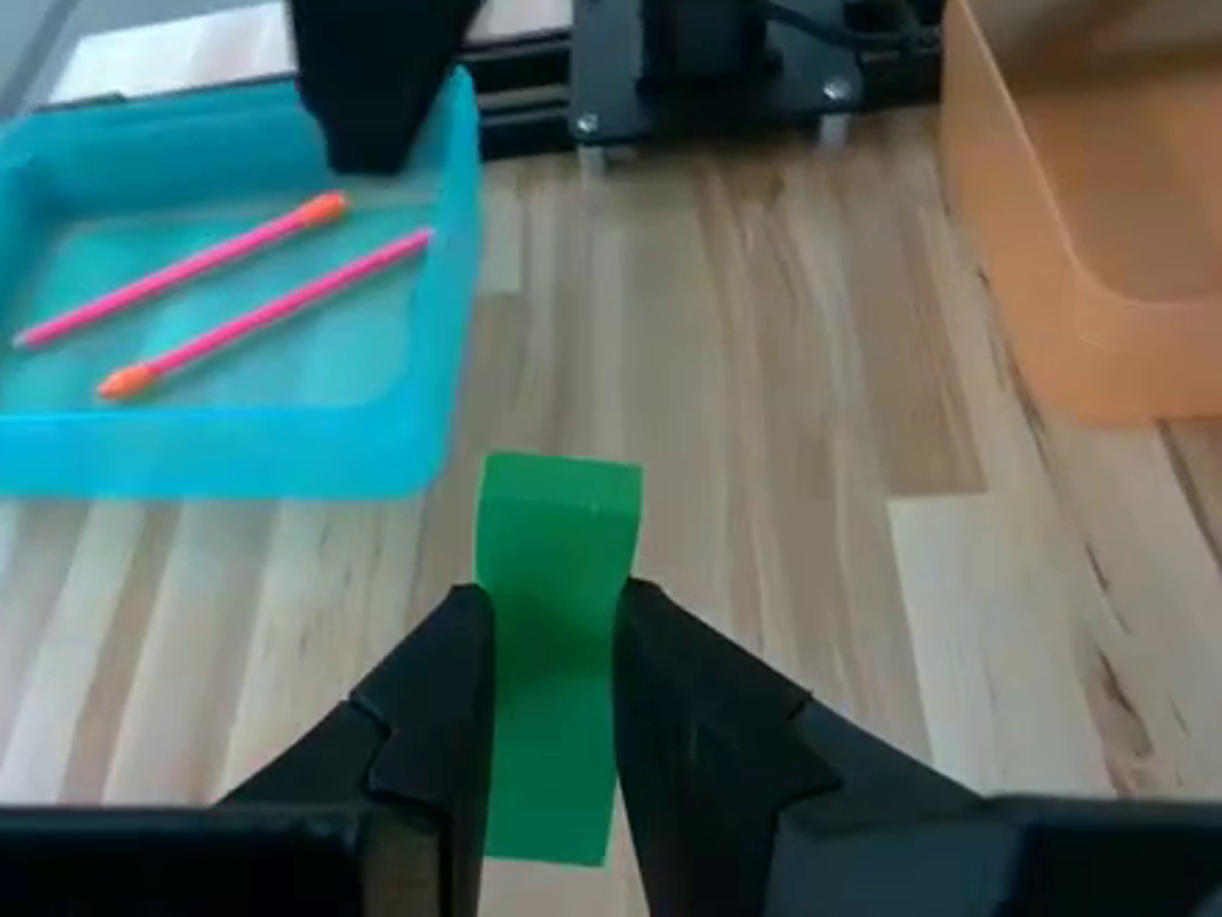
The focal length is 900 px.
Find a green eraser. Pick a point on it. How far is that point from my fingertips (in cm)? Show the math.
Where the fingertips would meet: at (561, 633), depth ≈ 11.0 cm
Green eraser: at (556, 562), depth ≈ 9.7 cm
Forward = object depth - fingertip depth = 9.7 - 11.0 = -1.3 cm
Right of the fingertips ≈ -0.2 cm
Down from the fingertips ≈ -1.0 cm
Straight-line distance = √(forward² + right² + down²) = √((-1.3)² + (-0.2)² + (-1.0)²) = 1.7 cm
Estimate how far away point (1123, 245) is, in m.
0.334
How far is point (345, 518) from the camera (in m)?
0.348
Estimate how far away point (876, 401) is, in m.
0.323
